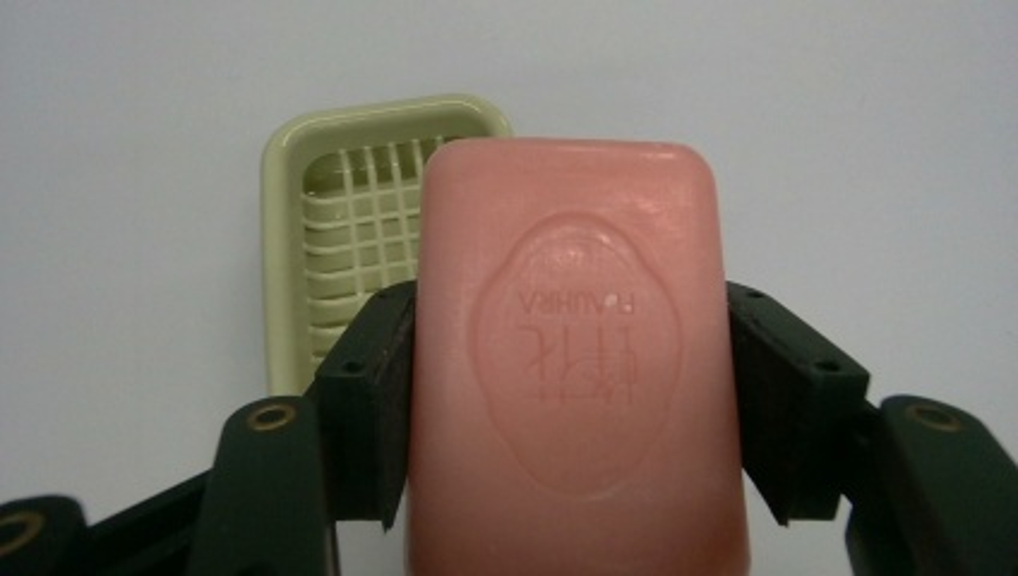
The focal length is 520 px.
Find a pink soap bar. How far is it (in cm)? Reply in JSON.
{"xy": [577, 471], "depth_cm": 7.6}
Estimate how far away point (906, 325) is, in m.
0.195
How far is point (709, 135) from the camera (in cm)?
22.3
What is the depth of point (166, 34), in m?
0.230
